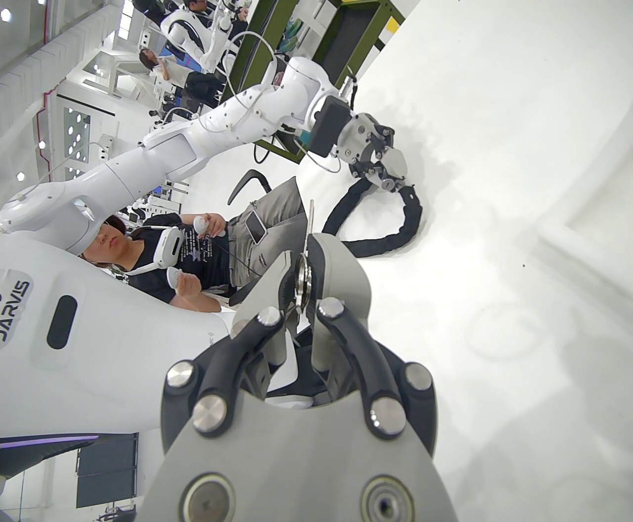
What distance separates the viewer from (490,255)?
29.0 centimetres

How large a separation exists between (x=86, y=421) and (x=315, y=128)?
46.3cm

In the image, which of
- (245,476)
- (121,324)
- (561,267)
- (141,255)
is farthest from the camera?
(141,255)

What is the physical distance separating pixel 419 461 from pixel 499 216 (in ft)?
1.11

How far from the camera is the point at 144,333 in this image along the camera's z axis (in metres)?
0.35

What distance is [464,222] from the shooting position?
0.32 metres

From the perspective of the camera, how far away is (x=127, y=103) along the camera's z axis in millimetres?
4291

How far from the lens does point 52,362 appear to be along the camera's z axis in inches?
9.54

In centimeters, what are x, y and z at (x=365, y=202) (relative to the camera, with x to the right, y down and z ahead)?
(11.7, -10.1, 48.0)

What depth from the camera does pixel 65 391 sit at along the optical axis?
24.6 centimetres

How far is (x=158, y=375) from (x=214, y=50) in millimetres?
2390

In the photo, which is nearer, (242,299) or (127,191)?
(127,191)

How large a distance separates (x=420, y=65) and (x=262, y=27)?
2.628 feet

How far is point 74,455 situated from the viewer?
2495 millimetres

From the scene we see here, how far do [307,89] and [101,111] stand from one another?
591.2 cm

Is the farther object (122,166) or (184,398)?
(122,166)

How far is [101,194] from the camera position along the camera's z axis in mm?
414

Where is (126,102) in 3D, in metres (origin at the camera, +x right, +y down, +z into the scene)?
(-3.448, -2.875, 4.271)

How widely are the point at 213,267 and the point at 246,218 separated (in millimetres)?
245

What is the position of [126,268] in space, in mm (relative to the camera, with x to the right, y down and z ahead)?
(-643, 57, 826)

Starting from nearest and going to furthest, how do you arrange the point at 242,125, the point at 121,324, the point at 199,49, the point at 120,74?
the point at 121,324 < the point at 242,125 < the point at 199,49 < the point at 120,74

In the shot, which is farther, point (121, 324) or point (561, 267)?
point (121, 324)

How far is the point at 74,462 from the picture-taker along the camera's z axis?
249.4cm
